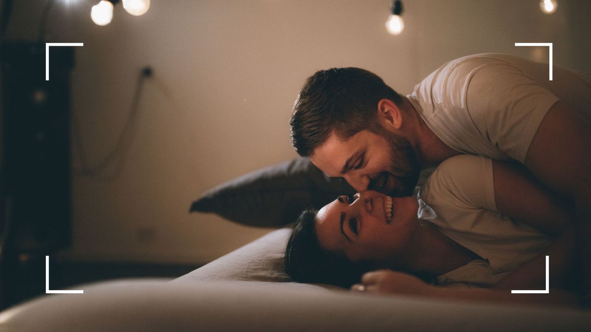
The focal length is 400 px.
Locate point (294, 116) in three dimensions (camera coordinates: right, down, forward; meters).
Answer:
(0.00, -0.13, 1.09)

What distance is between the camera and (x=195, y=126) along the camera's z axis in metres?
2.09

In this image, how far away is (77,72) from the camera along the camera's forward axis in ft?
7.36

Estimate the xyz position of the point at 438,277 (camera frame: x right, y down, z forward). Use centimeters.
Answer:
(32, 25, 89)

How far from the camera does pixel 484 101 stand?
2.65ft

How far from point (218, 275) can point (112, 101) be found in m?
1.76

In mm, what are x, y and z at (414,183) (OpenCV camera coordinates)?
(329, 48, 1099)

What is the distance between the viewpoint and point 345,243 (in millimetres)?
899

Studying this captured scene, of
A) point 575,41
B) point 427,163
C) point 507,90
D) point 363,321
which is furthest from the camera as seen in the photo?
point 575,41

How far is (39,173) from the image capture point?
2.01 meters

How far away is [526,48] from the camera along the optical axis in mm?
1498

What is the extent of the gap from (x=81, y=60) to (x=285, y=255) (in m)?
1.92

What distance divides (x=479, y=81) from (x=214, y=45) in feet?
4.92

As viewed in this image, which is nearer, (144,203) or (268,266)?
(268,266)

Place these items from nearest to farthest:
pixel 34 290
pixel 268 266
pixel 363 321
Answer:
pixel 363 321, pixel 268 266, pixel 34 290

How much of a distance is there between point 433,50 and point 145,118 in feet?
4.92

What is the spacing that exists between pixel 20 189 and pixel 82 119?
504 millimetres

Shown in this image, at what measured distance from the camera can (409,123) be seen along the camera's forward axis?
3.55 feet

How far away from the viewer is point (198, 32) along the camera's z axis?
6.71 feet

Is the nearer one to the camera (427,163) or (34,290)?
(427,163)

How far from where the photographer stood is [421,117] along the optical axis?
1063 millimetres

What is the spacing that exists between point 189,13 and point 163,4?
0.17 meters

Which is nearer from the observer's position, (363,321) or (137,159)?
(363,321)
